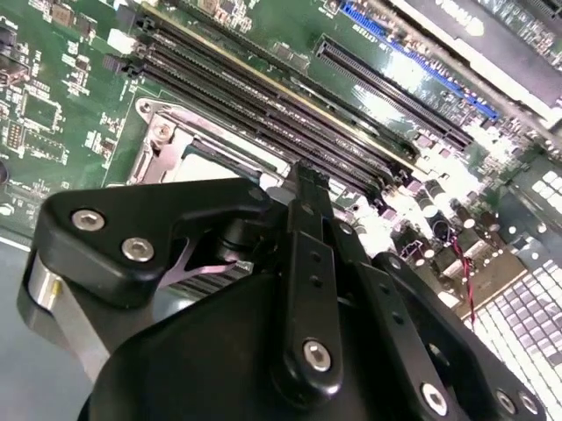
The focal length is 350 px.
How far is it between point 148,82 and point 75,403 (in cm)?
28.8

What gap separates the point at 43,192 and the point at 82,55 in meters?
0.087

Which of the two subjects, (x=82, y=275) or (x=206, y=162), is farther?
(x=206, y=162)

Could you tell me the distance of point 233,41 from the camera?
5.75 inches

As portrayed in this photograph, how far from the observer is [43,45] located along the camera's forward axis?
15.6 cm

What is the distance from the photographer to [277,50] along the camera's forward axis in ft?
0.512

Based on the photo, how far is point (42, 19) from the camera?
150mm

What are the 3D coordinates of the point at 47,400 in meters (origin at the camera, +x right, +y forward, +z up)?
(-0.196, 0.292, -0.163)

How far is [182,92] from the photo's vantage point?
0.163 m

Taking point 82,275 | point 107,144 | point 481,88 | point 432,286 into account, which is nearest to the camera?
point 82,275

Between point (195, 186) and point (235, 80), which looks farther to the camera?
point (235, 80)

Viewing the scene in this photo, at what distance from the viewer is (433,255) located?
223 millimetres

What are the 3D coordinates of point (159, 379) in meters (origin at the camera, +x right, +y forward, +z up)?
(-0.019, 0.054, -0.027)

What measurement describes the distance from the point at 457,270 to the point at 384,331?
16.1 centimetres

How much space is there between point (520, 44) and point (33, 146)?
0.216m

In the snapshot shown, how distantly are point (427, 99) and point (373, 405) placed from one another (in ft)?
0.482

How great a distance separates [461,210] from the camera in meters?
0.201

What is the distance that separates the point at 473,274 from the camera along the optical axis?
211mm

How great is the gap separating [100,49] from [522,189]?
0.729ft

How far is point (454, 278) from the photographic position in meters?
0.214

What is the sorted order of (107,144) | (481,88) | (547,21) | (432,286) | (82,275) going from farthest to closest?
(432,286) → (107,144) → (547,21) → (481,88) → (82,275)

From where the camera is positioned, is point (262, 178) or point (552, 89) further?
point (262, 178)

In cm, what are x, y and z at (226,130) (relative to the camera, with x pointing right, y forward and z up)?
(-2.7, 17.6, 4.0)
